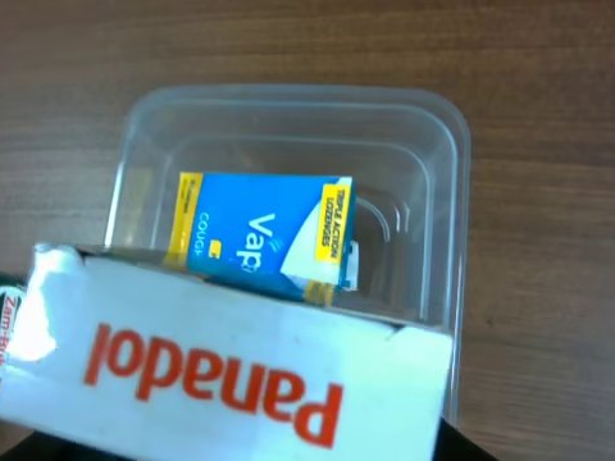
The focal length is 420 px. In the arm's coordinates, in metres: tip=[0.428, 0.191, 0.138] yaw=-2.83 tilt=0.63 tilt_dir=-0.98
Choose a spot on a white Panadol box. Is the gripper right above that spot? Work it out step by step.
White Panadol box: pixel (222, 365)
Where the gripper would land: (255, 381)
Error right in the image ≈ 0.003 m
Error up in the image ≈ 0.010 m
Image right, in the arm's axes = (cos(yaw), sin(yaw)) = (cos(-2.83), sin(-2.83)) = (-0.952, -0.307)
Image up, in the arm's axes = (-sin(yaw), cos(yaw)) = (0.307, -0.952)
Move = error right × image right + error up × image up = 0.003 × (-0.952, -0.307) + 0.010 × (0.307, -0.952) = (0.000, -0.010) m
New position = tip + move = (0.428, 0.191) + (0.000, -0.010) = (0.428, 0.181) m
Length of the move = √(0.000² + (-0.010)²) = 0.010 m
Lined up (within 0.02 m)? 0.010 < 0.02, so yes
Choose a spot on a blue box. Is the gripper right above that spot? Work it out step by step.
Blue box: pixel (260, 237)
Where the gripper would land: (255, 381)
Error right in the image ≈ -0.013 m
Error up in the image ≈ 0.045 m
Image right, in the arm's axes = (cos(yaw), sin(yaw)) = (cos(-2.83), sin(-2.83)) = (-0.952, -0.307)
Image up, in the arm's axes = (-sin(yaw), cos(yaw)) = (0.307, -0.952)
Move = error right × image right + error up × image up = -0.013 × (-0.952, -0.307) + 0.045 × (0.307, -0.952) = (0.026, -0.039) m
New position = tip + move = (0.428, 0.191) + (0.026, -0.039) = (0.454, 0.152) m
Length of the move = √(0.026² + (-0.039)²) = 0.047 m
Lined up (within 0.02 m)? 0.047 ≥ 0.02, so no
